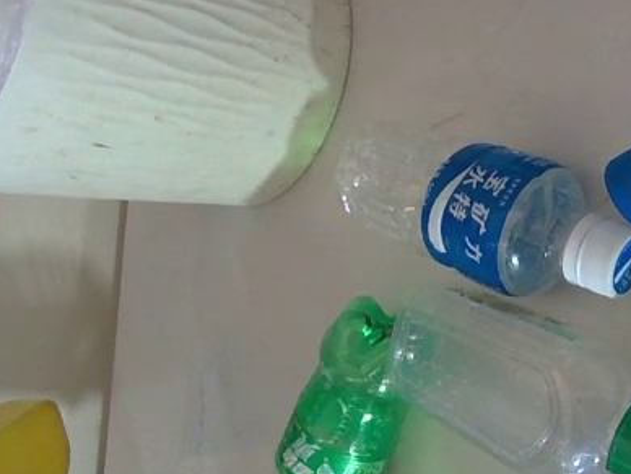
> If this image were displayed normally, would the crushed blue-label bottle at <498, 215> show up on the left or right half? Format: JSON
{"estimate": "right"}
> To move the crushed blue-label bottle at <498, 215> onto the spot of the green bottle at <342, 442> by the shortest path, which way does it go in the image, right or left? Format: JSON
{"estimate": "left"}
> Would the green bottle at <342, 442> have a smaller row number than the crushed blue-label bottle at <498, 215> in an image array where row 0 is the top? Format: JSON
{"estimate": "no"}
